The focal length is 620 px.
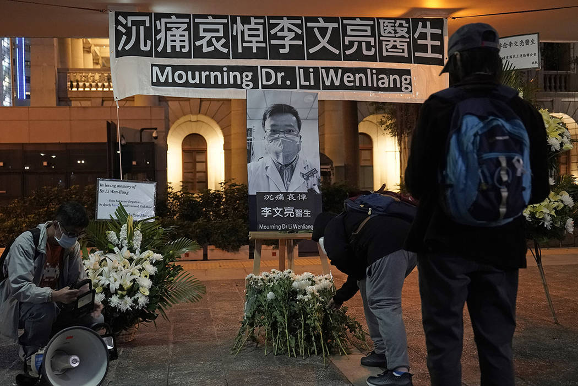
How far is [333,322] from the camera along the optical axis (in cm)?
498

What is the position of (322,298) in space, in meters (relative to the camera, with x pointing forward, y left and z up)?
(5.02, -0.27, -0.84)

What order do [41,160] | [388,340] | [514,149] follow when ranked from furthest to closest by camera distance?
[41,160] > [388,340] > [514,149]

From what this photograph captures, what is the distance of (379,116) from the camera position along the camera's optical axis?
25.3 meters

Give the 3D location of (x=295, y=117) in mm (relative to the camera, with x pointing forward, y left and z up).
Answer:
(6438, -71, 782)

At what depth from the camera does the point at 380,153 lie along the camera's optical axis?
25.7m

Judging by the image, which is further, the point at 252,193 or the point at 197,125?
the point at 197,125

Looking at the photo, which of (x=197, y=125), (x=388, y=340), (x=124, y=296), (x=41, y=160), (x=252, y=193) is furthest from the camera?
(x=197, y=125)

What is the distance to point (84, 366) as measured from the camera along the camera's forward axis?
4.13 meters

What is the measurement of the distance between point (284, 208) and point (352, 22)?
2319mm

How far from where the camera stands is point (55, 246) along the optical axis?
476 cm

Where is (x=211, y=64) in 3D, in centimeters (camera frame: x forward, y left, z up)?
(660, 82, 136)

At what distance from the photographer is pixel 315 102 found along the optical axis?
21.2 ft

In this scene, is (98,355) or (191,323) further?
(191,323)

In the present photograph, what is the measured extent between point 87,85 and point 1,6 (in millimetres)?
15248

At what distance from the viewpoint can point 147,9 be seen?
312 inches

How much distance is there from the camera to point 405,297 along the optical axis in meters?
7.50

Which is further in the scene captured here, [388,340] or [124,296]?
[124,296]

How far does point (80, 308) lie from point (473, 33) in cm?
334

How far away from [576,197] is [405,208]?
10.5ft

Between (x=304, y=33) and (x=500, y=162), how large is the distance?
4.85 metres

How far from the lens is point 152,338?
19.0 ft

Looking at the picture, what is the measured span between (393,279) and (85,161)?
50.1 ft
